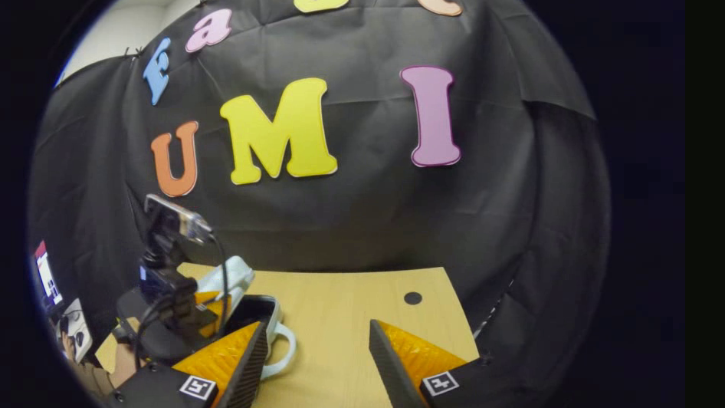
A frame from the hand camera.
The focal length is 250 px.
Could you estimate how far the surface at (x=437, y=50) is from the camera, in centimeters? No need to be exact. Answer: Approximately 57 centimeters.
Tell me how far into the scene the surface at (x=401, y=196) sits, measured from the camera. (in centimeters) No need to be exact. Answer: Approximately 71 centimeters.
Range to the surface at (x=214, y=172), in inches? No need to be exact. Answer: Approximately 29 inches.
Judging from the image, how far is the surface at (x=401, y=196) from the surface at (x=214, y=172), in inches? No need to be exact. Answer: Approximately 25 inches.
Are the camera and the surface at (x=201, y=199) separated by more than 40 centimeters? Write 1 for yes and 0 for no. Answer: 1
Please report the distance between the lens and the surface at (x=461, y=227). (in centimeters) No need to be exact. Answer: Approximately 74 centimeters.
